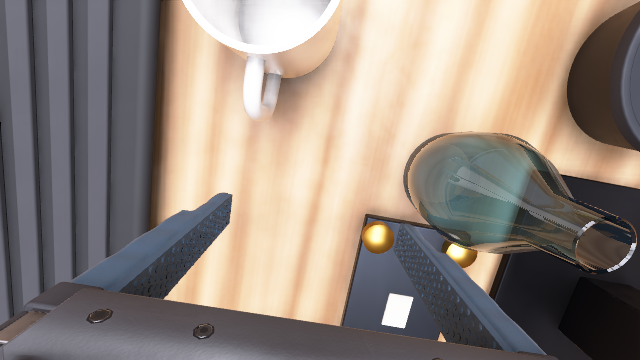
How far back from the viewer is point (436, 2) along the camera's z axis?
0.720ft

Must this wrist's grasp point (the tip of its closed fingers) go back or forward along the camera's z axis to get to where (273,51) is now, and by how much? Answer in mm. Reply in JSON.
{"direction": "back", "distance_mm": 65}

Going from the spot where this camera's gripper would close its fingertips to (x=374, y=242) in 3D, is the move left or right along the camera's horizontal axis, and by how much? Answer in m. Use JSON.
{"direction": "right", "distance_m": 0.052}

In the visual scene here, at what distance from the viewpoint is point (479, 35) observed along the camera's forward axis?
22.4cm

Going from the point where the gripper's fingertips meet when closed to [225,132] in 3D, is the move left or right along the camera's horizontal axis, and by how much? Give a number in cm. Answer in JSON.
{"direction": "left", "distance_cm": 8.3}

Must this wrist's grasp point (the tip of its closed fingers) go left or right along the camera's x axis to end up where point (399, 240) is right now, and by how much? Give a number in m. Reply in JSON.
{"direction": "right", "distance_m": 0.064}

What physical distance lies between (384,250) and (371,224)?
0.026 m

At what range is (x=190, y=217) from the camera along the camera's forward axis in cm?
14.5

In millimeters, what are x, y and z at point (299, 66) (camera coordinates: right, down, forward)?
(-15, -81, 190)

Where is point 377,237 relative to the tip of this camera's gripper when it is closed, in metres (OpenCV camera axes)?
(0.054, 0.017, 0.028)

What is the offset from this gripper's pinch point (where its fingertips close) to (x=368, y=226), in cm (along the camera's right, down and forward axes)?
(4.7, 0.8, 3.4)

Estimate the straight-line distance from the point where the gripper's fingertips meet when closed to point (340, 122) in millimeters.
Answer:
95

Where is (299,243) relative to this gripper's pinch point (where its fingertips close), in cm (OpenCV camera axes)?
(-1.7, 3.0, 6.1)

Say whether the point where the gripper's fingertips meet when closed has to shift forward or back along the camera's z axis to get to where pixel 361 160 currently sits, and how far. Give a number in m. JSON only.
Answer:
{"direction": "forward", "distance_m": 0.042}

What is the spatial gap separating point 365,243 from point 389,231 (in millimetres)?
24

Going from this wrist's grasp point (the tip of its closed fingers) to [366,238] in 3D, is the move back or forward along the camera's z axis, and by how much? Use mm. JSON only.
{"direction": "forward", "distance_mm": 30}

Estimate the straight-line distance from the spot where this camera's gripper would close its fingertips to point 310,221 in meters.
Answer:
0.056

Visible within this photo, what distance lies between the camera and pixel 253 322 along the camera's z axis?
0.225 ft

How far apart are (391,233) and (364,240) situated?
2.4cm

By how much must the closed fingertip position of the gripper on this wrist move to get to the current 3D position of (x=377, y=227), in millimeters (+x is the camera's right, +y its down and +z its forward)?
(54, 8, 29)
